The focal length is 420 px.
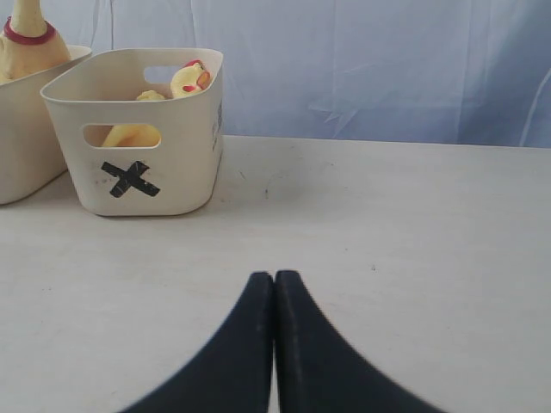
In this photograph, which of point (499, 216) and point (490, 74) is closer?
point (499, 216)

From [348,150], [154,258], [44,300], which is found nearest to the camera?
[44,300]

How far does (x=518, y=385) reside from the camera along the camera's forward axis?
30.6 centimetres

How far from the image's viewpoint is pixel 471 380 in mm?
309

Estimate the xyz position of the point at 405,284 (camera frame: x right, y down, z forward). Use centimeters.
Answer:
(12.3, 8.9, 39.6)

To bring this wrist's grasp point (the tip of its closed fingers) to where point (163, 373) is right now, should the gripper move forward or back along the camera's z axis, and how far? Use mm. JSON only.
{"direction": "forward", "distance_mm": 194}

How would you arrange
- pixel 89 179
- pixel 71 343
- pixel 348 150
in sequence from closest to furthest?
pixel 71 343, pixel 89 179, pixel 348 150

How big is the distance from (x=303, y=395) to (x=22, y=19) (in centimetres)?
57.4

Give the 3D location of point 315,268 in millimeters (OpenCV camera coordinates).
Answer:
(41, 78, 415)

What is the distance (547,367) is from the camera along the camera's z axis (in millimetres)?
318

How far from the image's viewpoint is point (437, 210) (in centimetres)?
51.0

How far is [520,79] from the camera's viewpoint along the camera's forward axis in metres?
0.72

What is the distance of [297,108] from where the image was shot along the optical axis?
0.82 meters

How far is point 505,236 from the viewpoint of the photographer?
46.2 cm

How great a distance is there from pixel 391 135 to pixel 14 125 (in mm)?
614

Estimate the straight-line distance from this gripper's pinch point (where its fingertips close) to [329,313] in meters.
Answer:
0.26

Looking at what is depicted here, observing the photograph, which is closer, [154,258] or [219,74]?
[154,258]

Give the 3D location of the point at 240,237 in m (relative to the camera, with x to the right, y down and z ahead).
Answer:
(-0.036, 0.053, 0.461)

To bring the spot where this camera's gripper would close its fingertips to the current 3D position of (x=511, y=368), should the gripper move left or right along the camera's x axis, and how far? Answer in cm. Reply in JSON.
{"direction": "right", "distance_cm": 17.5}

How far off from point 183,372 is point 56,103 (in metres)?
0.41

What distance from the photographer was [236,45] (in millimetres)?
776

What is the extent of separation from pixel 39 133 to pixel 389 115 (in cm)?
57.4

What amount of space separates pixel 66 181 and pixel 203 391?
579 millimetres

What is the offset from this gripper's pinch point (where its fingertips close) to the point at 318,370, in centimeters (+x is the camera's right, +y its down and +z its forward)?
(0.6, -0.4, -5.0)

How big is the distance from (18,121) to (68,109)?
0.12 m

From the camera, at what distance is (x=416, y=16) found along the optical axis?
69.9cm
